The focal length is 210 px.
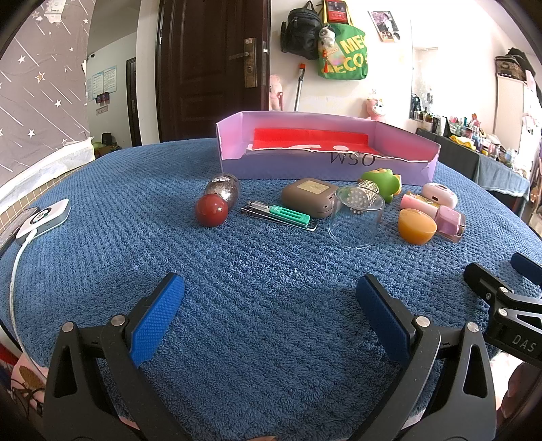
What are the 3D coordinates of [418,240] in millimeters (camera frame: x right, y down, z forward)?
(121, 19, 137)

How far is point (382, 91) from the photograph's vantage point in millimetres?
1124

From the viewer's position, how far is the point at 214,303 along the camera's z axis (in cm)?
10.3

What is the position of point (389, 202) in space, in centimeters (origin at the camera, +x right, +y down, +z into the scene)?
(13.0, -1.5, 20.0)

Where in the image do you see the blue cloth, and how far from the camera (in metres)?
(257,288), 0.113 metres

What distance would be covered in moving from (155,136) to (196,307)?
1561 mm

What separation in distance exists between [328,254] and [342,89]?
4.576ft

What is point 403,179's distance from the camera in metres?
0.246

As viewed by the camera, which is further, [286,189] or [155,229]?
[286,189]

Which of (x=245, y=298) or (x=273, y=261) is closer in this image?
(x=245, y=298)

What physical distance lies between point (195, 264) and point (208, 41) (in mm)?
1196

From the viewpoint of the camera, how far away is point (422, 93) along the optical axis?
3.568 ft

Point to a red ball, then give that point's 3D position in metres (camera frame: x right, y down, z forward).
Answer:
(212, 210), at (-0.043, -0.004, 0.154)

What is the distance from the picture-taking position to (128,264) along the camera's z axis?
0.122 meters

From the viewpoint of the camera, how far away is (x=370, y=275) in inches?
3.80

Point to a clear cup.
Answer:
(356, 217)

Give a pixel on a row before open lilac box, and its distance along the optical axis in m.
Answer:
[325, 166], 0.234 m

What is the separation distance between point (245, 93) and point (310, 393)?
1.065 m

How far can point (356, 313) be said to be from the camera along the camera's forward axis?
9.6 centimetres

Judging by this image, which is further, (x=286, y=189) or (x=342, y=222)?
(x=286, y=189)

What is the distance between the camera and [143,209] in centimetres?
18.6
